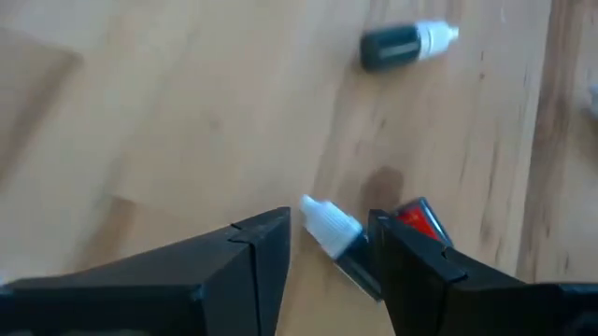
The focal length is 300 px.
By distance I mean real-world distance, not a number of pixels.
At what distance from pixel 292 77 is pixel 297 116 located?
0.068 feet

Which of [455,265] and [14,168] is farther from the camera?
[14,168]

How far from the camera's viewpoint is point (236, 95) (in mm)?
138

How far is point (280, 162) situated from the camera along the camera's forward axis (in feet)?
0.430

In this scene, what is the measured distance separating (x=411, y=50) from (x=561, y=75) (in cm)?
8.3

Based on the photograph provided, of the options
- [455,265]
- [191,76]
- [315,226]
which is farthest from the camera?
[191,76]

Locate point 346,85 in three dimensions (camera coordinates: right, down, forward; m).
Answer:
(0.020, -0.039, 0.144)

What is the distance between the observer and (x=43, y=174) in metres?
0.123

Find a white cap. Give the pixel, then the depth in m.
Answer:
[332, 232], 0.110 m

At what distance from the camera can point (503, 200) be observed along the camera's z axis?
133 millimetres

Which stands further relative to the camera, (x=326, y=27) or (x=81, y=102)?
(x=326, y=27)

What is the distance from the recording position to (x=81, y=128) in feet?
0.423

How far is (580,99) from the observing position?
5.95 inches

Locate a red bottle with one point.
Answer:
(417, 220)

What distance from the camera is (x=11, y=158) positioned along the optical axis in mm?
124

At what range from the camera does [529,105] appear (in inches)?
5.82

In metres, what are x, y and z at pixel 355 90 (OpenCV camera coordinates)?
(0.024, -0.037, 0.143)

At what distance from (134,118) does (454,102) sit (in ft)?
0.483

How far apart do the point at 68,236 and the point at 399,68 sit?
162 mm
